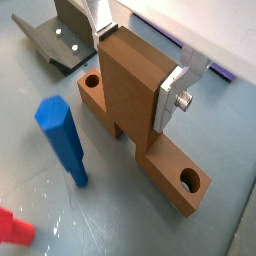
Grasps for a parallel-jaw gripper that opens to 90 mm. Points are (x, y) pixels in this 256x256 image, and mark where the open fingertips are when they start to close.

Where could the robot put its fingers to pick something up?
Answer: [[38, 160], [89, 123]]

